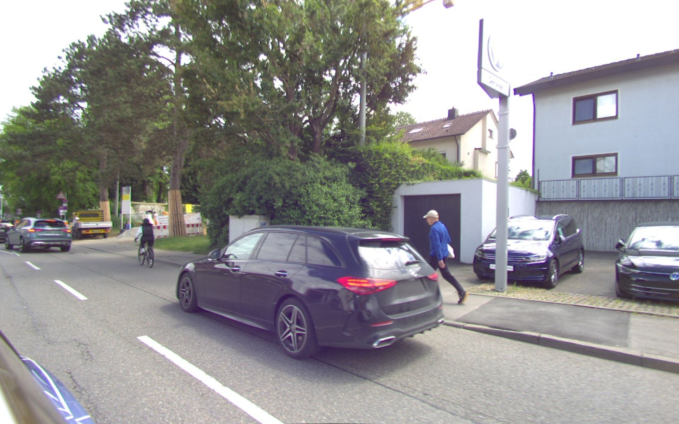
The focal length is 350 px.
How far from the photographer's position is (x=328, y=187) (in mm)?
11971

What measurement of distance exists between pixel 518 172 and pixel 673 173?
43298 mm

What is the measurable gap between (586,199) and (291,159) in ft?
42.0

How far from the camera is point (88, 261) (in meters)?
12.8

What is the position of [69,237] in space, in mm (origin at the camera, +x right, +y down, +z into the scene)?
(-12948, 1265, 17237)

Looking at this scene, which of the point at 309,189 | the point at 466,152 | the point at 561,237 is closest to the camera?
the point at 561,237

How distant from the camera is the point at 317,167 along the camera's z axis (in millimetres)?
12877

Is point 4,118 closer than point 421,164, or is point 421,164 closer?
point 421,164

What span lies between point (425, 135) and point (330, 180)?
17.2 meters

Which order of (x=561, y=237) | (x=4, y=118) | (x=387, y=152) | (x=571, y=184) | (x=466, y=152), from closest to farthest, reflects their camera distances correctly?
(x=561, y=237) < (x=387, y=152) < (x=571, y=184) < (x=466, y=152) < (x=4, y=118)

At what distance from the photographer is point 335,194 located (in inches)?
476

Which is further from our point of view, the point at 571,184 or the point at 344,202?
the point at 571,184

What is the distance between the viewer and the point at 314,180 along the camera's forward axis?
11895mm

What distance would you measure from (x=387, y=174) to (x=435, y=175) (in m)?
1.95

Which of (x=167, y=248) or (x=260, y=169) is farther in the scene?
(x=167, y=248)

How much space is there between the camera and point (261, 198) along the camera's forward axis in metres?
11.9

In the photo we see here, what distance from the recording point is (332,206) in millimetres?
11985

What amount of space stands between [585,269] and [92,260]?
1639cm

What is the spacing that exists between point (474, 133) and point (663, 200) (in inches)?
590

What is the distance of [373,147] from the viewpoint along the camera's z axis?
13550 millimetres

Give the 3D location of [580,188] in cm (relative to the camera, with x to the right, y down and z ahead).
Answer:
(1187, -106, 1700)

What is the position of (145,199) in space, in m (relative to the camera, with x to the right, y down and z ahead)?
(-26.44, -1.55, 49.52)

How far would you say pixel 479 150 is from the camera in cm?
2739
